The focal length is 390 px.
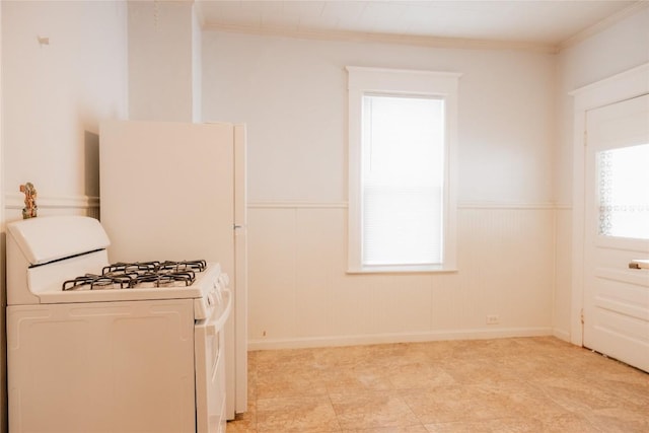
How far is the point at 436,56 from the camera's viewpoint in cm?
358

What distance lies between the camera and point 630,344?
3035 millimetres

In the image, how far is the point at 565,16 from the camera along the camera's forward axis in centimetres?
314

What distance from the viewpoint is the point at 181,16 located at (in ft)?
9.18

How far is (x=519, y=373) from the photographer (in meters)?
2.88

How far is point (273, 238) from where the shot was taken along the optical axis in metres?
3.37

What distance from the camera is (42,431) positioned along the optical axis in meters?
1.39

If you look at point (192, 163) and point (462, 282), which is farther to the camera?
point (462, 282)

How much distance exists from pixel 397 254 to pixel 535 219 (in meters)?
1.41

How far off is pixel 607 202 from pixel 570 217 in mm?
396

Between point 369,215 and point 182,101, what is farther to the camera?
point 369,215

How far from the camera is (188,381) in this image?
57.0 inches

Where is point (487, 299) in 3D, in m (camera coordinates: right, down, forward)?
(1.54, 0.78, 3.70)

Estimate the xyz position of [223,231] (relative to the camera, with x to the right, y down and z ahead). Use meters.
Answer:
(-0.57, 0.09, 2.21)

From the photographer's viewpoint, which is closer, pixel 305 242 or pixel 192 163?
pixel 192 163

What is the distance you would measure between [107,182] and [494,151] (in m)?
3.20

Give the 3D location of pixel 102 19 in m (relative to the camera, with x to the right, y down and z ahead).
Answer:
(-1.32, -1.17, 2.34)

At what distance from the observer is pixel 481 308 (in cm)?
369

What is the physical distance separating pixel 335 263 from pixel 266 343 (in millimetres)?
904

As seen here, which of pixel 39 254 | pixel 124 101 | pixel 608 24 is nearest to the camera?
pixel 39 254

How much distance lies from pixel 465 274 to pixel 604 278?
3.57 feet

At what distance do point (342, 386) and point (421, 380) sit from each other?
569 millimetres

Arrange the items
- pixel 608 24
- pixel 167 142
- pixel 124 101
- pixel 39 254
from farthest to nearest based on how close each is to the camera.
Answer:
pixel 608 24 > pixel 124 101 > pixel 167 142 > pixel 39 254
